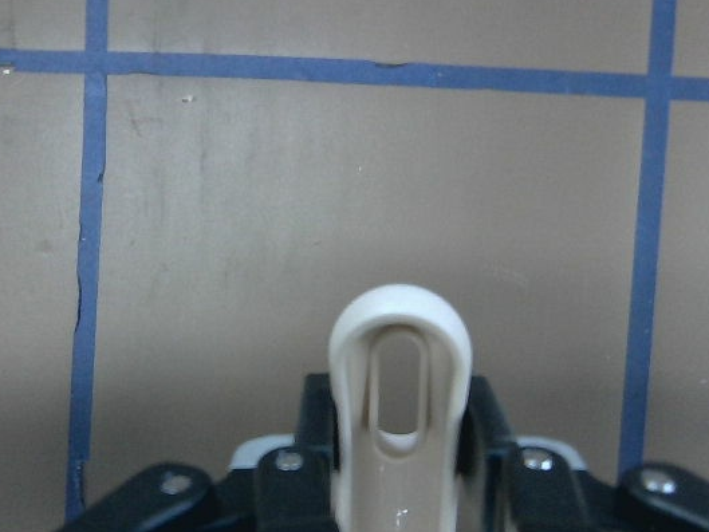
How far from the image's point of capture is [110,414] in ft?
0.895

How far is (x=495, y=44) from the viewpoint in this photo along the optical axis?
26.2 cm

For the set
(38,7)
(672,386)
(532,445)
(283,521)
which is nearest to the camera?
(283,521)

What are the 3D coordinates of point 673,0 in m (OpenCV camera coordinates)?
(0.132, -0.110, 0.257)

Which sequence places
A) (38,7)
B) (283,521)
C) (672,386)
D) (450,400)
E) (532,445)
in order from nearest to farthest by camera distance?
(283,521) → (532,445) → (450,400) → (672,386) → (38,7)

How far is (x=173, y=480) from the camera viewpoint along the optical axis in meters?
0.102

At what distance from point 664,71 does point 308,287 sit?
0.567ft

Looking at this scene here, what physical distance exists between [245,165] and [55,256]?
0.312ft

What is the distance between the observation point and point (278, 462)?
107mm

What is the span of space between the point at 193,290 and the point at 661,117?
21.0 centimetres

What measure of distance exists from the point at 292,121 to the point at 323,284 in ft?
0.236

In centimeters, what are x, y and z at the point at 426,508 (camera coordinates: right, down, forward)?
(1.8, 6.2, 15.7)

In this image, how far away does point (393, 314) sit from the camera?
135 millimetres

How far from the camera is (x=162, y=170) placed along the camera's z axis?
272mm

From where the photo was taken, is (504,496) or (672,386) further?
(672,386)

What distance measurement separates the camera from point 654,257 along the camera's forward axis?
25.7cm

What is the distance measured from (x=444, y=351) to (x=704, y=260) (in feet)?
0.557

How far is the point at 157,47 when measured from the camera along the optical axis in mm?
272

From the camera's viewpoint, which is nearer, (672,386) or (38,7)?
(672,386)

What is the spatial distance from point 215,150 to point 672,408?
0.724ft

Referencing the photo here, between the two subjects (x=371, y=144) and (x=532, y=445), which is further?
(x=371, y=144)

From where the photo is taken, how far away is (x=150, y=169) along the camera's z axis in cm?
27.2

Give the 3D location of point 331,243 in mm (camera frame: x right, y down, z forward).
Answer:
(-10, -10, 266)
